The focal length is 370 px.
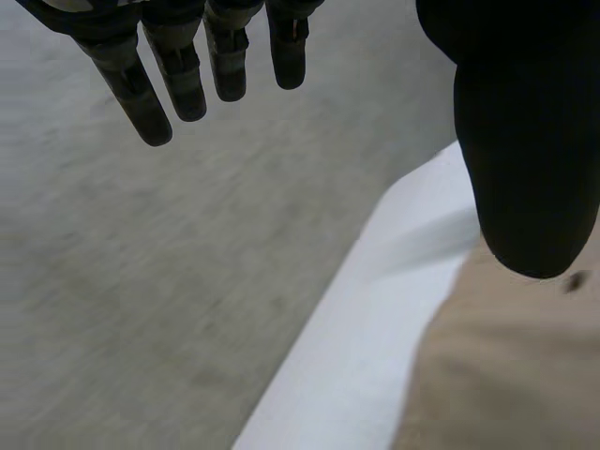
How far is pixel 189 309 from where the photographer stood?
2.108ft

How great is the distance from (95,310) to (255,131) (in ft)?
1.56

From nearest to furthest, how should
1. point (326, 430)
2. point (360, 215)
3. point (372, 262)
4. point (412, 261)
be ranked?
point (326, 430), point (412, 261), point (372, 262), point (360, 215)

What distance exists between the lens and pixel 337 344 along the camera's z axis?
560 mm

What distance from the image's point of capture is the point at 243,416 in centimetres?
62.9

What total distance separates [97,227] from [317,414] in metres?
0.46

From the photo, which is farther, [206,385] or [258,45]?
[258,45]

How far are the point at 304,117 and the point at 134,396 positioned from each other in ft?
2.22

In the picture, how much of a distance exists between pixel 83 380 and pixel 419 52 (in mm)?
1261

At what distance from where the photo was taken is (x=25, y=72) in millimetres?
635

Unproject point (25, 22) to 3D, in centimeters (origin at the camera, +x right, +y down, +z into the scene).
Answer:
(-49.8, -37.3, 66.2)

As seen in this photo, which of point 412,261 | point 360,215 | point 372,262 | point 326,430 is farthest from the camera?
point 360,215

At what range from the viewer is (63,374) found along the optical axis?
53.5cm

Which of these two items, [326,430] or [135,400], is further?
[135,400]

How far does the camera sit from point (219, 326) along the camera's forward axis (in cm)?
65.7

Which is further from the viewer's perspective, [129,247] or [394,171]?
[394,171]

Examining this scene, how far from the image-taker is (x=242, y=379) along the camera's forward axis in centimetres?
64.7

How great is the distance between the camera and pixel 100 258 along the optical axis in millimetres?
603

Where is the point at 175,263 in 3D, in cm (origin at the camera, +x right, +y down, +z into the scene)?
(-22.3, 6.4, 65.5)

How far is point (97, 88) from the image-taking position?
685mm

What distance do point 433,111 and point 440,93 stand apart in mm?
96

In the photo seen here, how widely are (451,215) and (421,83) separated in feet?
2.48

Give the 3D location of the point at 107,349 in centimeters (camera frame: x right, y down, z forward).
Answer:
(-30.1, 18.9, 56.9)
